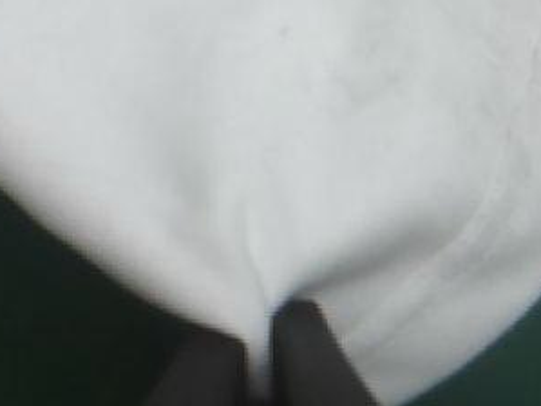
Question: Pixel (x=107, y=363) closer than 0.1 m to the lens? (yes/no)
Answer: No

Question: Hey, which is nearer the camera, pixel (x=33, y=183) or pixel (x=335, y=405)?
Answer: Pixel (x=335, y=405)

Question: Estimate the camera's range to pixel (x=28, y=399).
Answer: Approximately 0.194 m

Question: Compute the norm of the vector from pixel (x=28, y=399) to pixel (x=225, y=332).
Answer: Approximately 0.102 m

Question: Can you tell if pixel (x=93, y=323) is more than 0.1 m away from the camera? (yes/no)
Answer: Yes

